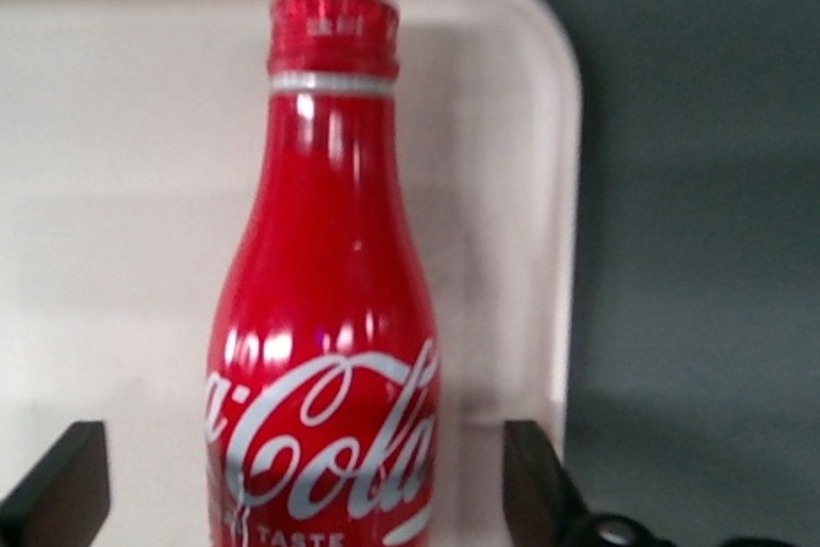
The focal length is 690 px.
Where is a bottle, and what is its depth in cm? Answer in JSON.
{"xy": [323, 360], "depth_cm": 14.7}
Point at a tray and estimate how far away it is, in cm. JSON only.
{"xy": [11, 156], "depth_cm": 21.6}
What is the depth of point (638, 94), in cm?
18.0
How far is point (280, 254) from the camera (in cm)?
15.5
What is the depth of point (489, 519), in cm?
19.1
